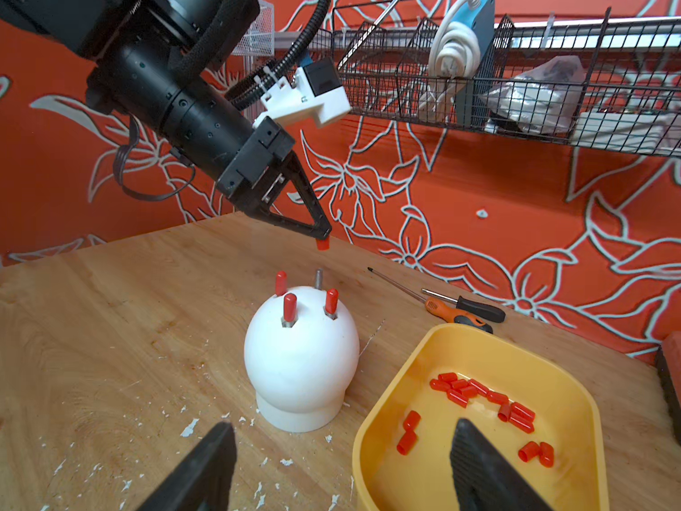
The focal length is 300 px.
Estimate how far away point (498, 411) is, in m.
0.350
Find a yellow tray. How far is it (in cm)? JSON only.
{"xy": [430, 453], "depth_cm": 30.0}
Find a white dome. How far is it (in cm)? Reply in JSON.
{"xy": [302, 350], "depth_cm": 27.1}
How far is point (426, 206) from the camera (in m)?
0.630
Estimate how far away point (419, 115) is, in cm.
45.2
